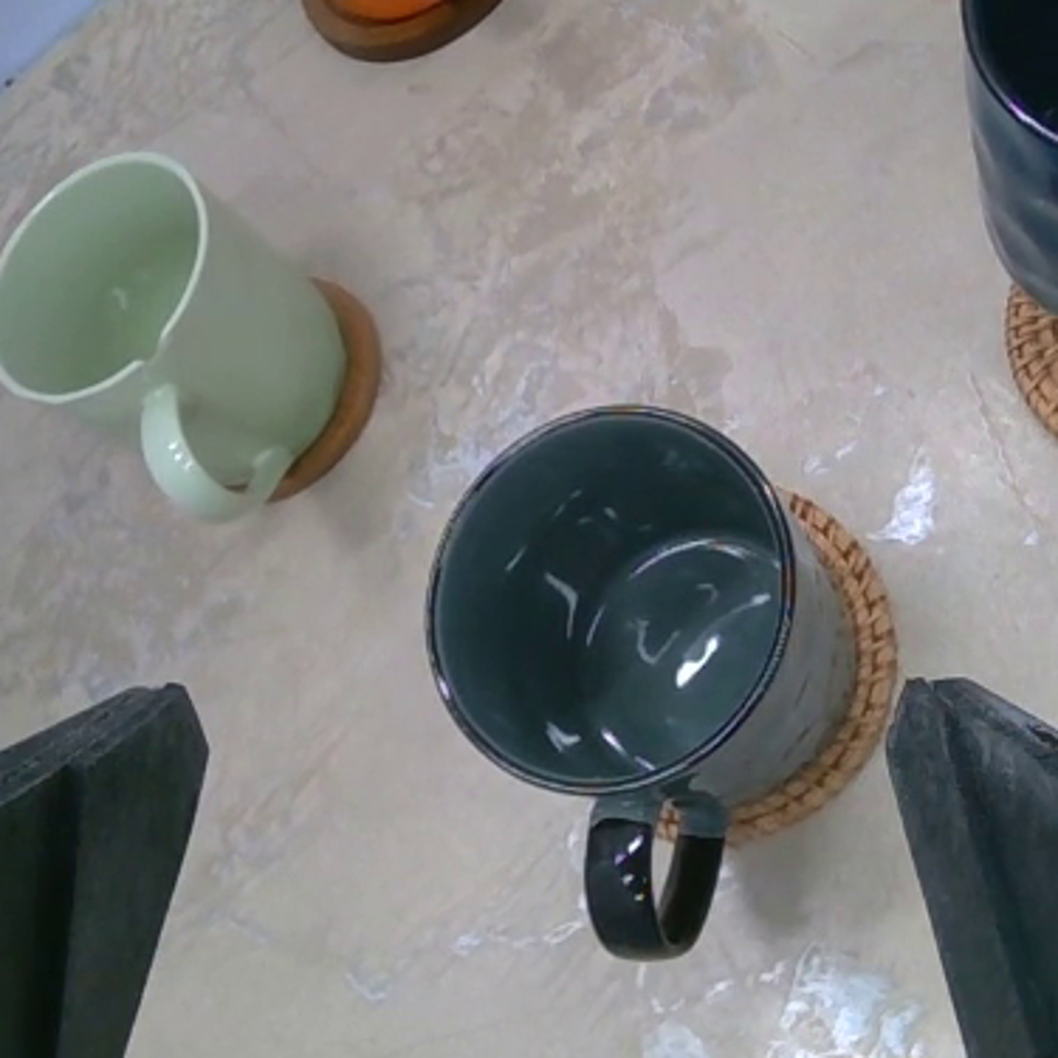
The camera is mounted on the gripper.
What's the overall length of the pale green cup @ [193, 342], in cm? My estimate is 11.7 centimeters.
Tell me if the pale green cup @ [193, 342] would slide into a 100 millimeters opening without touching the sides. Yes.
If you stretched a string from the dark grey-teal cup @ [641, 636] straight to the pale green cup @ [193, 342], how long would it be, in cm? 16.0 centimeters or so.
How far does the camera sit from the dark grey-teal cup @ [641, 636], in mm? The depth is 355 millimeters.
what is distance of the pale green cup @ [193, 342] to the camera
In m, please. The camera is 0.361 meters from the pale green cup @ [193, 342].
